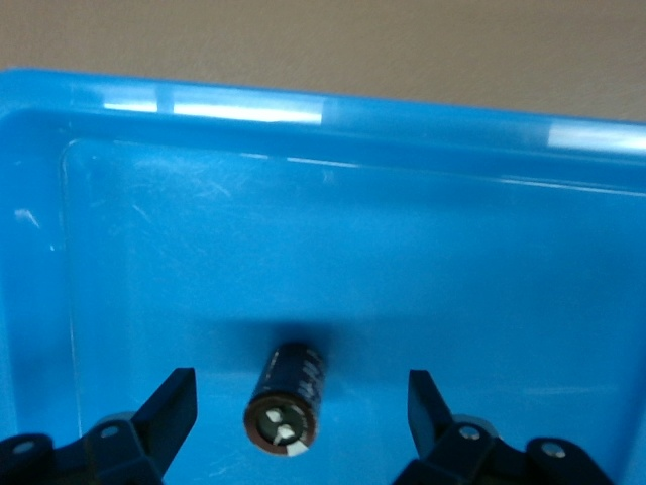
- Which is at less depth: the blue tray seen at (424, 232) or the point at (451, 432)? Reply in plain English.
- Comparing the blue tray seen at (424, 232) and the point at (451, 432), the smaller distance from the camera belongs to the point at (451, 432).
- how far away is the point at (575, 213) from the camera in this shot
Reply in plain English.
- The range from the camera to the point at (575, 213) is 6.5 in.
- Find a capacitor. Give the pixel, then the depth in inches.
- (288, 399), 6.0 in
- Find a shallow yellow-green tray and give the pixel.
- I don't see the shallow yellow-green tray anywhere in the frame.
